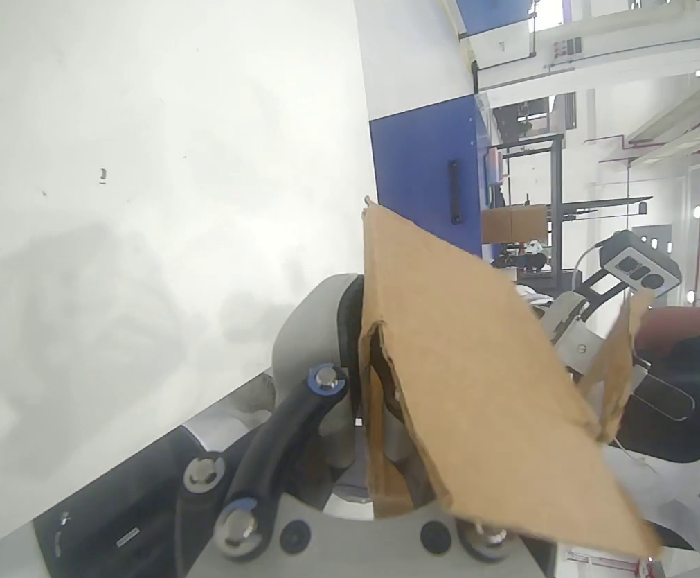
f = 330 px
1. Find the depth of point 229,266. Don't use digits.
thirty-five centimetres
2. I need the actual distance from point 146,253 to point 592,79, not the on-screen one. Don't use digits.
seven hundred seventy-two centimetres
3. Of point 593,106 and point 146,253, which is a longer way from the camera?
point 593,106
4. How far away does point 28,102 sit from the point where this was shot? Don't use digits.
twenty-one centimetres
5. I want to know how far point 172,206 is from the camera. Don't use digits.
thirty centimetres
